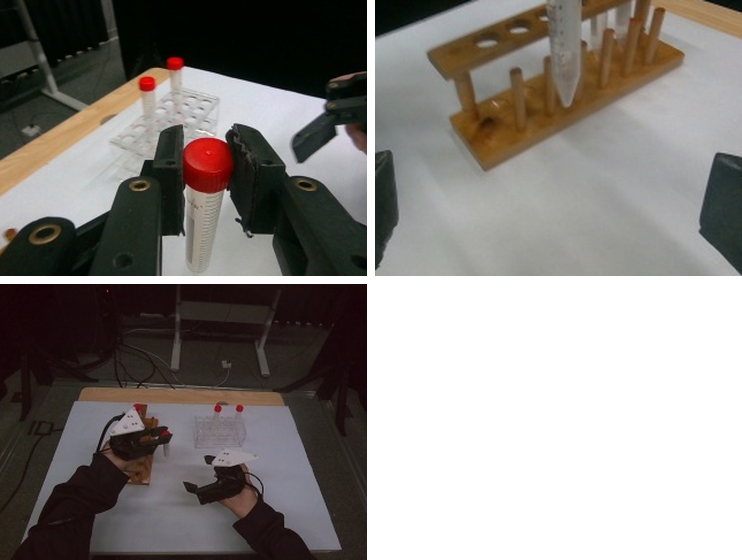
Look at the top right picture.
<question>Along the viewing direction, how far away is pixel column 584, row 131? Tell me briefly.</question>
<answer>The distance from the camera to pixel column 584, row 131 is 11.8 inches.</answer>
<question>For this image, is the camera closer to pixel column 669, row 161 or not, when compared with pixel column 609, row 84? Yes or no?</question>
<answer>Yes.</answer>
<question>distance camera pixel column 506, row 65
Tell me briefly.</question>
<answer>Relative to the camera, pixel column 506, row 65 sits at a depth of 14.9 inches.</answer>
